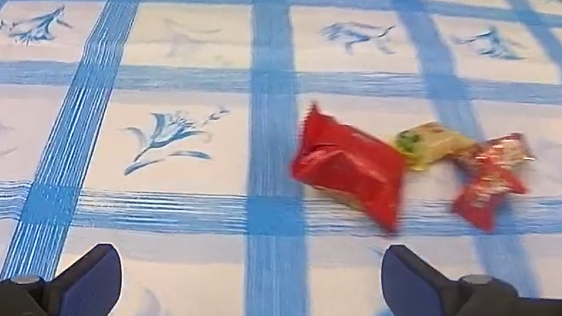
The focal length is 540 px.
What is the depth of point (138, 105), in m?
0.31
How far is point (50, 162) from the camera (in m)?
0.27
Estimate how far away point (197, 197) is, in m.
0.26
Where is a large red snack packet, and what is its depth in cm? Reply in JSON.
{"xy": [339, 160], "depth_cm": 24.2}
